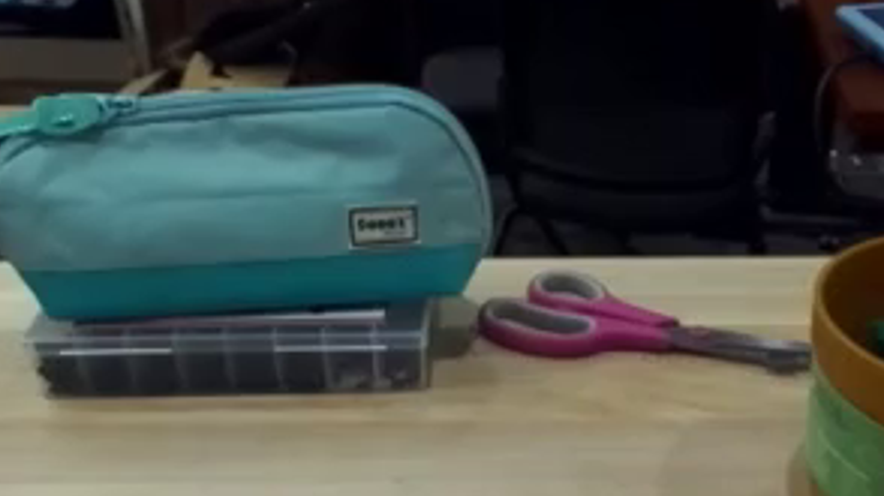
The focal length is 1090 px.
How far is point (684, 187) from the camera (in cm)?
191.0
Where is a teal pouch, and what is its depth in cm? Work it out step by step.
Position in the image: (196, 202)
Edges: (230, 93), (236, 309)
Apparent size = √((236 − 230)² + (309 − 93)²) = 216 px
True size ≈ 10.5 cm
Depth = focal length × true size ÷ apparent size = 1090 × 10.5 ÷ 216 = 53.0 cm
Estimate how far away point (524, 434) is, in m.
0.523
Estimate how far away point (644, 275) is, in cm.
66.0
